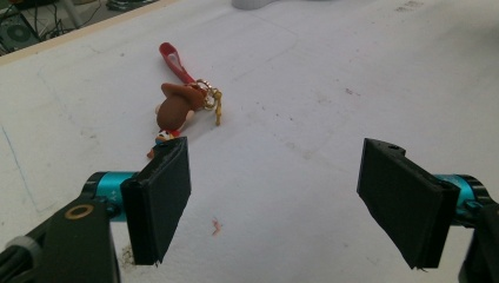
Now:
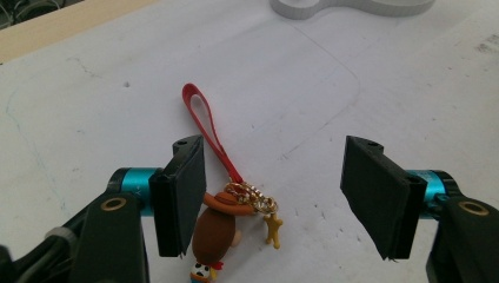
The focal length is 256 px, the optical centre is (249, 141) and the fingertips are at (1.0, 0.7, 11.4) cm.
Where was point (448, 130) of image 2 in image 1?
[370, 55]
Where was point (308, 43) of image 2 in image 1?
[259, 20]
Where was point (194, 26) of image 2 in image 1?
[174, 20]
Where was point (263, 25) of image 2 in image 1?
[225, 15]
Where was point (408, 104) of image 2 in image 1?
[337, 44]
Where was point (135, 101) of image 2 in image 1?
[127, 62]
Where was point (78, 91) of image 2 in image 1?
[87, 61]
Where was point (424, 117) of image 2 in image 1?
[349, 49]
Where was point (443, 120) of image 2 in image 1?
[365, 50]
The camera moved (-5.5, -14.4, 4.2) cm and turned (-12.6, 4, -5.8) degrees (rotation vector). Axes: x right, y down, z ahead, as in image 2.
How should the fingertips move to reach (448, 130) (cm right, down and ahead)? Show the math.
Same point in image 1: (370, 55)
Lens distortion: small
Without the rotation = (370, 55) rotated by (12.6, -4, 5.8) degrees = (371, 4)
Shift in y = 4 − 130 = -126 px
Pixels from centre = 4 − 141 = -137 px
Depth = (focal length × move down − pixels from centre × move ahead) / shift = (256 × (-14.4) − (-137) × 4.2) / (-126) = (-3686.4 − (-575.4)) / (-126) = -3111 / (-126) = 24.7 cm
Right of the camera ≈ 19.4 cm
Down from the camera ≈ -1.1 cm
From the fingertips = (right, down, depth) − fingertips = (19.4, -1.1, 24.7) − (1.0, 0.7, 11.4) = (18.4, -1.8, 13.3) cm
Between the fingers? no
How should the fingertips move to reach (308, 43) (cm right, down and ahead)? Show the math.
Same point in image 1: (259, 20)
Lens distortion: small
Without the rotation = (259, 20) rotated by (12.6, -4, 5.8) degrees = (258, -57)
Shift in y = -57 − 43 = -100 px
Pixels from centre = -57 − 141 = -198 px
Depth = (focal length × move down − pixels from centre × move ahead) / shift = (256 × (-14.4) − (-198) × 4.2) / (-100) = (-3686.4 − (-831.6)) / (-100) = -2854.8 / (-100) = 28.5 cm
Right of the camera = (x − centre x) × depth / focal length = (308 − 249) × 28.5 / 256 = 6.6 cm
Down from the camera = (y − centre y) × depth / focal length = (43 − 141) × 28.5 / 256 = -10.9 cm
From the fingertips = (right, down, depth) − fingertips = (6.6, -10.9, 28.5) − (1.0, 0.7, 11.4) = (5.6, -11.6, 17.1) cm
Between the fingers? no
